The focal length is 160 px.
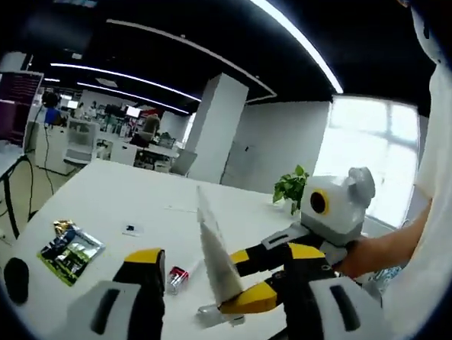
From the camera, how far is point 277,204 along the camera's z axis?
1.36 metres

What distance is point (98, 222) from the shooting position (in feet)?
1.07

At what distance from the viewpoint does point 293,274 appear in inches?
2.83

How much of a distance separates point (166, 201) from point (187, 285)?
1.477 ft

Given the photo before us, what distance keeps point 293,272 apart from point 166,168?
277.4 cm

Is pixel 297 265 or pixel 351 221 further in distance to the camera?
pixel 351 221

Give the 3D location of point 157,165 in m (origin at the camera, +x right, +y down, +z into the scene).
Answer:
(-1.141, -0.068, 2.512)

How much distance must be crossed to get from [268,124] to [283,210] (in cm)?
265.1

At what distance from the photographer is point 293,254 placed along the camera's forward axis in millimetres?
90

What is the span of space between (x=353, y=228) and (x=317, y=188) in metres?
0.06

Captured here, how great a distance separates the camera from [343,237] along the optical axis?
11.4 centimetres

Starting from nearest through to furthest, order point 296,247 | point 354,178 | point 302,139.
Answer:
point 296,247, point 354,178, point 302,139

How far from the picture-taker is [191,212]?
66.2cm

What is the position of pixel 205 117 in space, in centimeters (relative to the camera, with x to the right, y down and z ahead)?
(-37.2, -97.7, 291.3)

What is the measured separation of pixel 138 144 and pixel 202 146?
1.21m

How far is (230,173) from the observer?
4.04 metres

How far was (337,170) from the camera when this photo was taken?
2.09 m

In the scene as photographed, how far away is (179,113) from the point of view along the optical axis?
525.6 cm

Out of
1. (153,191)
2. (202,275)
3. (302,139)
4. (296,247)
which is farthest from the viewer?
(302,139)

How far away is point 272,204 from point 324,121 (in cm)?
209.3

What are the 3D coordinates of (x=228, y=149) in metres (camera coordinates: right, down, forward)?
(0.063, -0.426, 3.322)

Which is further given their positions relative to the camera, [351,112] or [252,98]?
[252,98]

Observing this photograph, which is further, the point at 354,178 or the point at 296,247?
the point at 354,178
